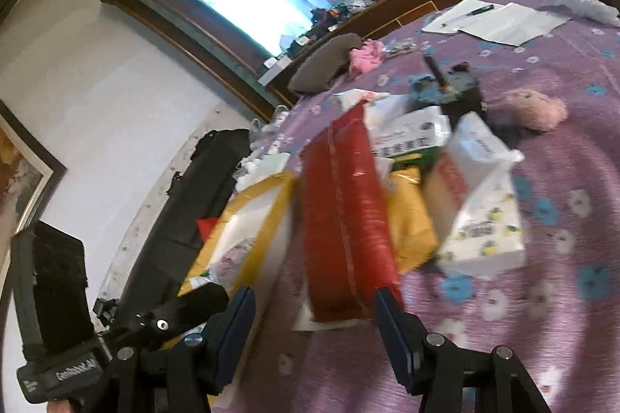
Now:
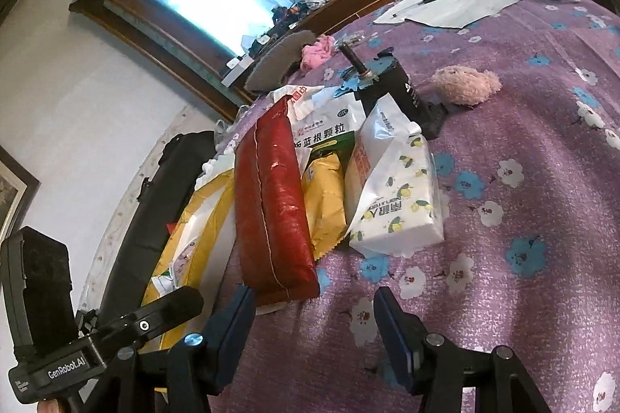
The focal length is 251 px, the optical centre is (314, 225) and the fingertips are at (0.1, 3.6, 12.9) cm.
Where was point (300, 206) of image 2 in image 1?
[385, 220]
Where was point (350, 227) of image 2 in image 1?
[441, 248]
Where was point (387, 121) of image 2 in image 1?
[482, 143]
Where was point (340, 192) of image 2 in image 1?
[425, 209]
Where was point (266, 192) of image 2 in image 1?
[344, 202]
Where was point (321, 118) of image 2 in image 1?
[402, 129]
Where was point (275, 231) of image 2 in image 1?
[356, 245]
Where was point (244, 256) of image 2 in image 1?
[314, 267]
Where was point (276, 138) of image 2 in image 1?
[355, 145]
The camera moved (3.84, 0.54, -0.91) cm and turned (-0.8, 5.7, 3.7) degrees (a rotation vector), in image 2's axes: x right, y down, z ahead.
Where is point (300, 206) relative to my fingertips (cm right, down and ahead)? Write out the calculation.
Same point in image 1: (385, 220)
Lens distortion: small
With the camera's turn undone = (385, 220) rotated by (0.8, -5.7, -3.7) degrees = (358, 213)
Parallax in x = 358 - 300 = 58 px
Pixels from centre = 358 - 314 = 44 px
Depth = (focal length * move right - pixels from centre * move ahead) / parallax = (251 * 3.84 - 44 * (-0.91)) / 58 = (963.84 - (-40.04)) / 58 = 1003.88 / 58 = 17.3 cm
Right of the camera = (x - centre x) * depth / focal length = (300 - 314) * 17.3 / 251 = -1.0 cm
Down from the camera = (y - centre y) * depth / focal length = (206 - 225) * 17.3 / 251 = -1.3 cm
From the fingertips = (right, down, depth) - fingertips = (-1.0, -1.3, 17.3) - (0.1, 3.6, 12.9) = (-1.1, -4.9, 4.4) cm
Between the fingers? no
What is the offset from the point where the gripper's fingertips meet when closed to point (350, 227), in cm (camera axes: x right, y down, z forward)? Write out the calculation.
Same point in image 1: (441, 248)
Lens distortion: too large to triangulate
Depth by eye ~ 14.4 cm
Right of the camera = (x - centre x) * depth / focal length = (350 - 314) * 14.4 / 251 = 2.1 cm
Down from the camera = (y - centre y) * depth / focal length = (227 - 225) * 14.4 / 251 = 0.1 cm
From the fingertips = (right, down, depth) - fingertips = (2.1, 0.1, 14.4) - (0.1, 3.6, 12.9) = (2.0, -3.5, 1.5) cm
Between the fingers? no
